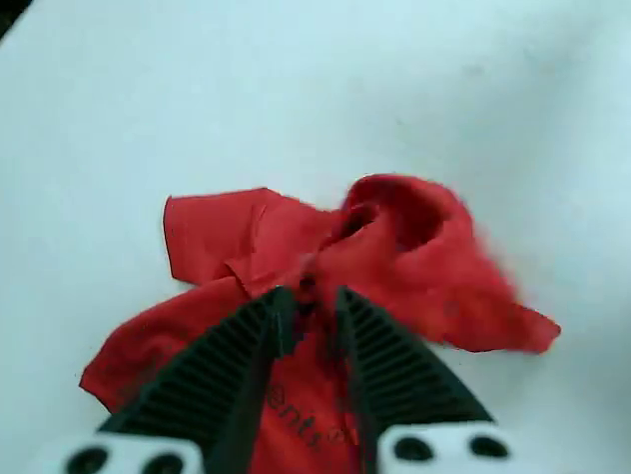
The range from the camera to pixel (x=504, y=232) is 27.2 centimeters.
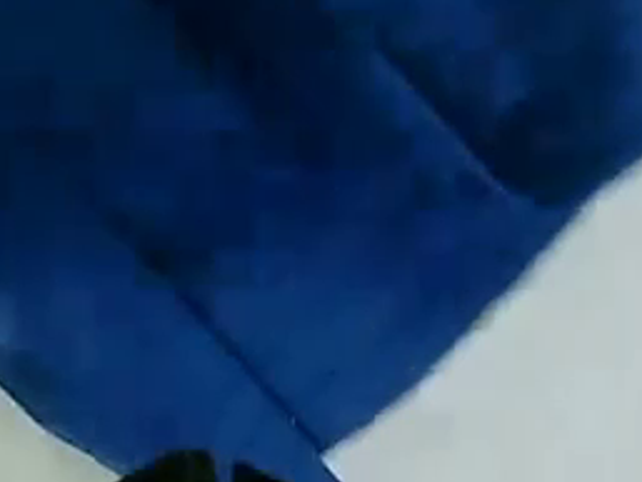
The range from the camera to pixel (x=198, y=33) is 18.8 centimeters.
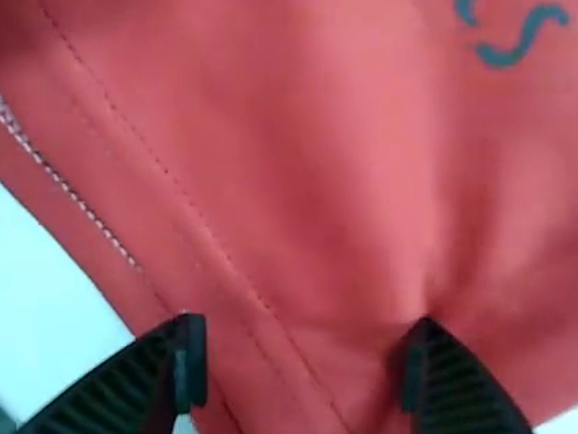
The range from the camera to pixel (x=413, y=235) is 13.8 centimeters.
